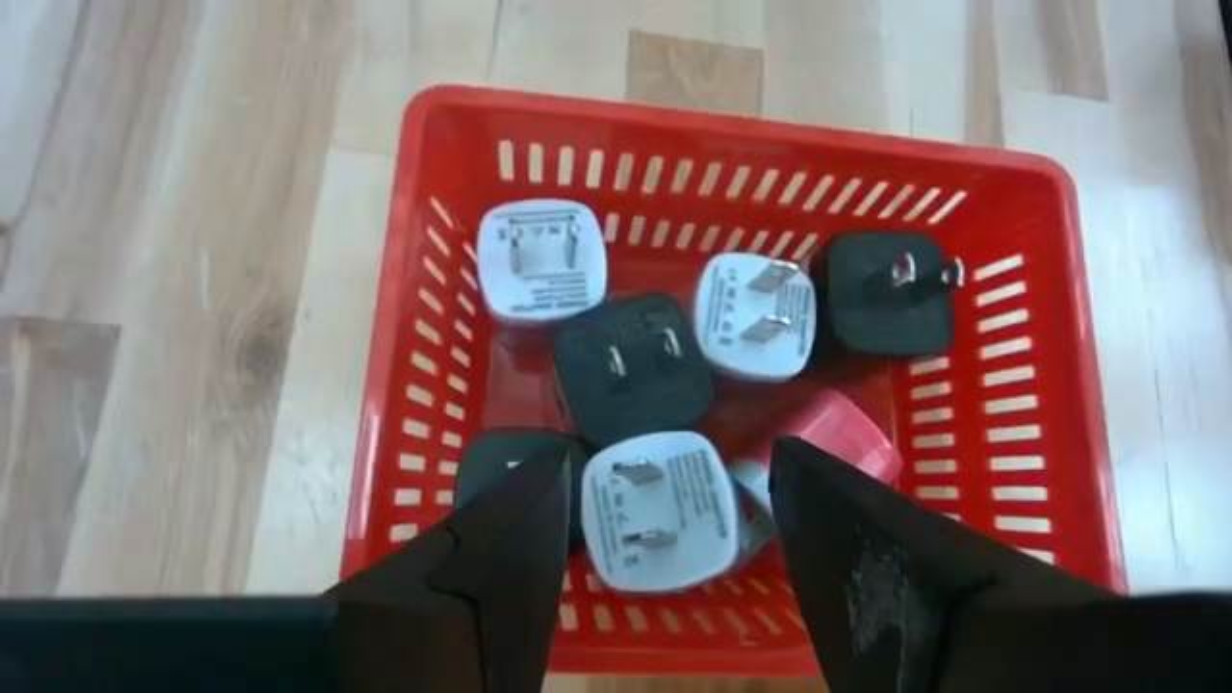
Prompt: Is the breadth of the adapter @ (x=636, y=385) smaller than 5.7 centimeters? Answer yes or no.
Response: Yes

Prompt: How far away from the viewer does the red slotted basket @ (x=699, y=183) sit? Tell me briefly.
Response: Somewhere near 14.7 centimeters.

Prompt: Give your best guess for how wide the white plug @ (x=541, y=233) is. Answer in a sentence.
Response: I'd put it at 3.0 centimeters.

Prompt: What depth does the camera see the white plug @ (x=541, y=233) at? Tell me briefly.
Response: 14.6 centimeters or so.

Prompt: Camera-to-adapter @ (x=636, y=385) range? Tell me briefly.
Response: 13.9 centimeters or so.

